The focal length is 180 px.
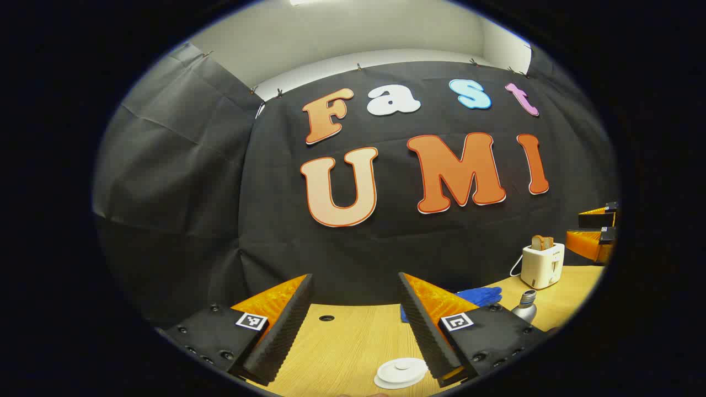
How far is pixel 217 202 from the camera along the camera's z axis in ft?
1.704

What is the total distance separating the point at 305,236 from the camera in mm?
593

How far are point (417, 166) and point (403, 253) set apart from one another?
0.347 meters

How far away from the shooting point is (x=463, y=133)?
0.558m

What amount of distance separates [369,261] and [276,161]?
1.808ft

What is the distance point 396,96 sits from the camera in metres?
0.613

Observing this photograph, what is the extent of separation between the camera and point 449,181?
0.540 m

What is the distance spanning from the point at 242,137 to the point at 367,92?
62.9cm

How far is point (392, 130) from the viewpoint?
598 millimetres

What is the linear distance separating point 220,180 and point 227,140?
8.67 inches

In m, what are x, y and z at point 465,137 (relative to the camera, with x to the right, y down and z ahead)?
(0.436, -0.287, 0.551)

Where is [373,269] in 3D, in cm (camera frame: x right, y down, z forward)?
(6.9, 27.2, 57.9)

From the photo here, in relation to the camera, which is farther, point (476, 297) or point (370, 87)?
point (370, 87)

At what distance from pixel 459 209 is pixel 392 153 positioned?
32.4cm

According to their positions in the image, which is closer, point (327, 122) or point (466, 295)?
point (466, 295)

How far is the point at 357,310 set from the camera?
543mm

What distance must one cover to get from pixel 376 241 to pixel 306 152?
1.465 ft

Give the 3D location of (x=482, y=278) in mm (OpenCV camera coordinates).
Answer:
(489, 330, 482)

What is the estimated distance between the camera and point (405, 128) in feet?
1.948

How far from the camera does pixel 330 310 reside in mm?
553

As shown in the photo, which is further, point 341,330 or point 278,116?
point 278,116
